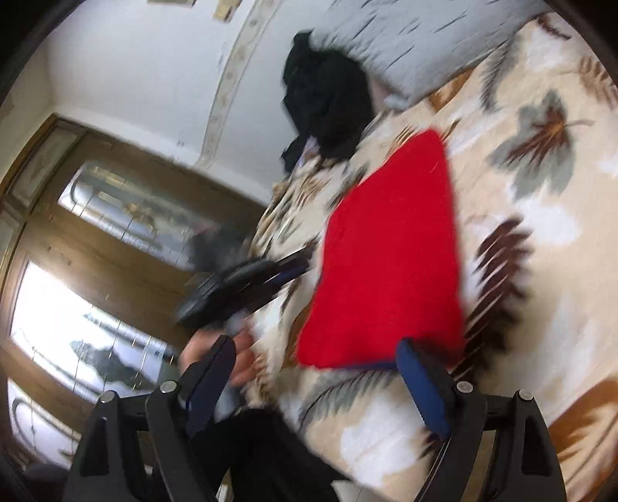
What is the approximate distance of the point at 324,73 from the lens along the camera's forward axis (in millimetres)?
498

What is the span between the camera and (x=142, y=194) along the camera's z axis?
108.6cm

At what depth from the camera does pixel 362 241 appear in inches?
10.59

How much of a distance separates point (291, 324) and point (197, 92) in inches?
47.24

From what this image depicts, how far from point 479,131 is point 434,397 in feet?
1.04

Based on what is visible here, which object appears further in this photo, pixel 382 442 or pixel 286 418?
pixel 286 418

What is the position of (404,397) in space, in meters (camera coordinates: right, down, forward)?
(0.079, 0.108, 0.173)

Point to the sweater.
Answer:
[390,255]

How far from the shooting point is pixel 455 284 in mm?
166

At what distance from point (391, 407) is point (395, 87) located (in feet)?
1.66

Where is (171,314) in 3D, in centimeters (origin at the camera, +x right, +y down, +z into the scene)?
(-73.5, 22.5, 106.2)

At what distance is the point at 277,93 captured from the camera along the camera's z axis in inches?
32.17

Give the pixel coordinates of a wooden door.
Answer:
(77,247)

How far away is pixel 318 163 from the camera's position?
2.164 ft

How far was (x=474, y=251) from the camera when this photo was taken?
0.18 metres

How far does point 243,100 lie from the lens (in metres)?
0.87

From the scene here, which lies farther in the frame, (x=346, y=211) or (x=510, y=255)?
(x=346, y=211)

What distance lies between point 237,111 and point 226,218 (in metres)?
0.65

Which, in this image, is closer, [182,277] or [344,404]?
[344,404]
